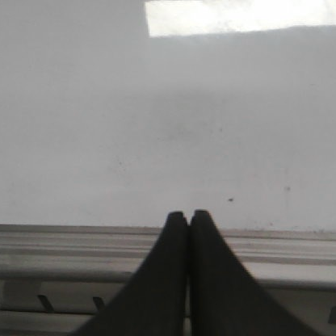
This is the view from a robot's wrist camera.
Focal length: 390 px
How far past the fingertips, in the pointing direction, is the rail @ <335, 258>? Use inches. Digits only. 1.6
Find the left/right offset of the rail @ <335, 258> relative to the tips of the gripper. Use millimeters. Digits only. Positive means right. +61
